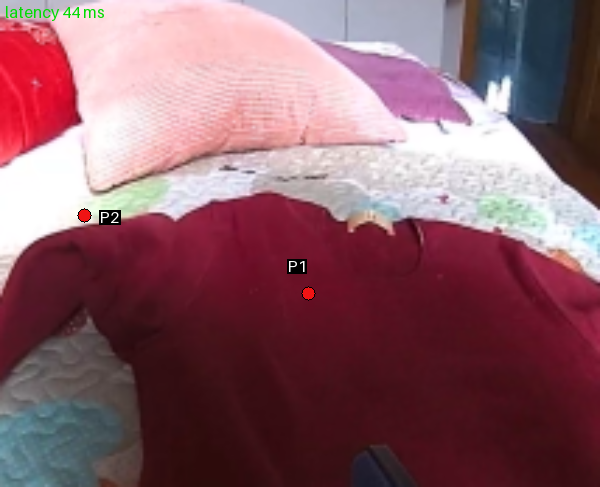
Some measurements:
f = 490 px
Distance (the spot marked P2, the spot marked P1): 0.254 m
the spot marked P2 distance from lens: 0.472 m
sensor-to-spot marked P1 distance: 0.374 m
